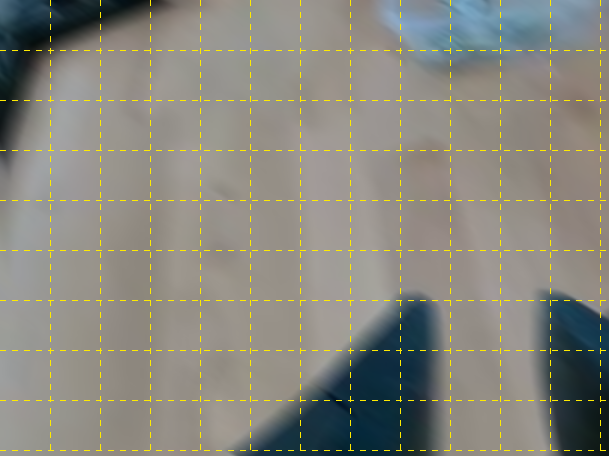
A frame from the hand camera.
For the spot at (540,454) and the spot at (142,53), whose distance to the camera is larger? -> spot at (142,53)
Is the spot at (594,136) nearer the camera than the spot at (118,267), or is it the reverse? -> spot at (594,136)
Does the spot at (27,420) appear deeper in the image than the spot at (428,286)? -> yes
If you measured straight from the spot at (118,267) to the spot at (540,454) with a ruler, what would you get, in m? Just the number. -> 0.296
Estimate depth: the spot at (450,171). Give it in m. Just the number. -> 0.413
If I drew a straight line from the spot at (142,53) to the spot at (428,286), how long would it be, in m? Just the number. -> 0.377
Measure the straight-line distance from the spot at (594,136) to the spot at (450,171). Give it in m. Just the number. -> 0.086
